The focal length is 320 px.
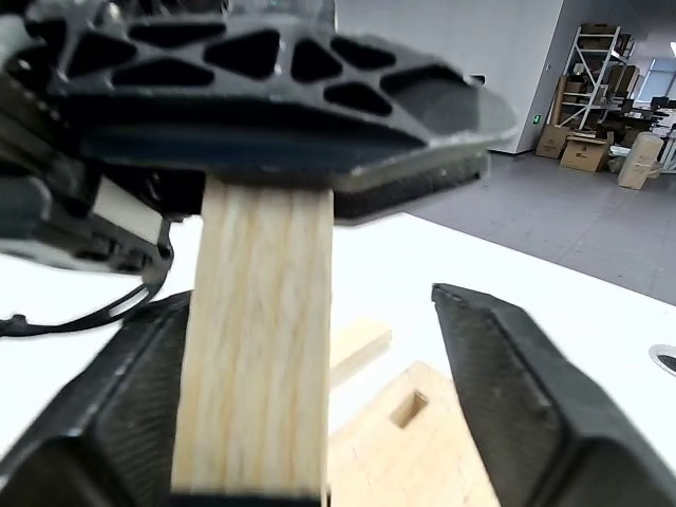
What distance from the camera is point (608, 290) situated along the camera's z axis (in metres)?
0.432

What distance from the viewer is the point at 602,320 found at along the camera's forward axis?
0.380 m

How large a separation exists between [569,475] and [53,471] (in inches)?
5.71

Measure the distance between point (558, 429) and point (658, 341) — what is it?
1.316ft

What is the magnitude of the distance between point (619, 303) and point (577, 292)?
0.151 feet

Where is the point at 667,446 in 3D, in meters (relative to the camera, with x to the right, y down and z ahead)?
(0.263, 0.135, 0.246)

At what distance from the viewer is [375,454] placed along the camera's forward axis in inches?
8.29

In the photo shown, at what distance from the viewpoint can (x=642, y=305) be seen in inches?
15.91

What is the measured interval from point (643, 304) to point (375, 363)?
370mm

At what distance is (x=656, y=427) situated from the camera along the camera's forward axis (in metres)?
0.261

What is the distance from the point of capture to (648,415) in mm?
271

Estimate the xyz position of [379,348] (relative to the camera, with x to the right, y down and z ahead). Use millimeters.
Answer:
(45, 72, 315)

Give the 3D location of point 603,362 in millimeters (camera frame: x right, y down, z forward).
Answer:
(272, 88, 323)

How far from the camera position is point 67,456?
3.27 inches

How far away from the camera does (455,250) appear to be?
0.522 metres

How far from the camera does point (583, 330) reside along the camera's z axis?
365 millimetres
